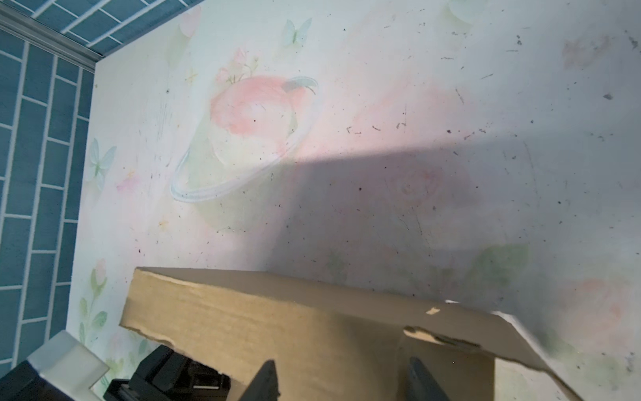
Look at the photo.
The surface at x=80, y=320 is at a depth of 0.518 metres.
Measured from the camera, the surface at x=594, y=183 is 0.182 metres away.
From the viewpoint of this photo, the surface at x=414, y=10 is 0.276 metres away.
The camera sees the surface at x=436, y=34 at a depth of 0.261 metres.
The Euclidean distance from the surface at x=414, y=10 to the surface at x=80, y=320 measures 0.714 metres.
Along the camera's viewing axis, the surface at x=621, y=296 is 0.164 metres out.
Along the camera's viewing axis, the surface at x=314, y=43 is 0.336 metres out.
